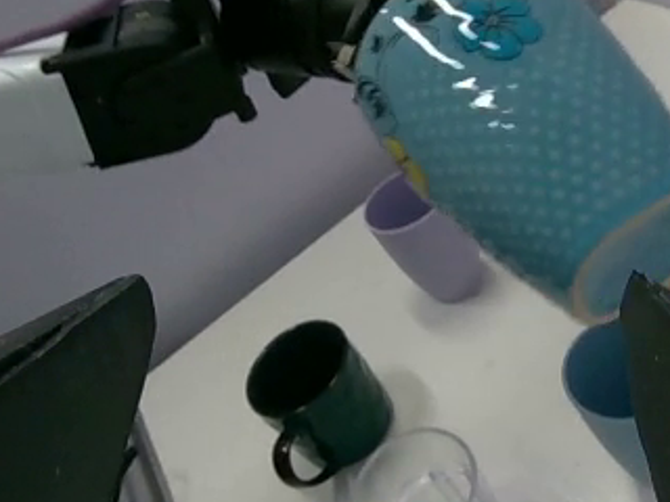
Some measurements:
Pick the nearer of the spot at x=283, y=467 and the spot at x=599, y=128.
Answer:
spot at x=599, y=128
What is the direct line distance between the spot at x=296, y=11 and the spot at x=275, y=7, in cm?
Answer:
1.3
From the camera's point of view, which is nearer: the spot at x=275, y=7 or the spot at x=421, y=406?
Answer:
spot at x=275, y=7
